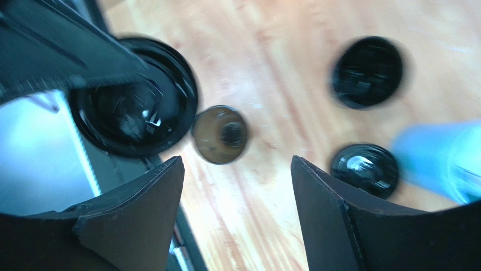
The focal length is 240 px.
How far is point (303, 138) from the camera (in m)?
0.433
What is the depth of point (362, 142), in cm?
41.5
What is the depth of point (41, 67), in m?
0.138
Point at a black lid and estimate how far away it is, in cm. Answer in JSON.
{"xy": [368, 69], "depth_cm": 35.4}
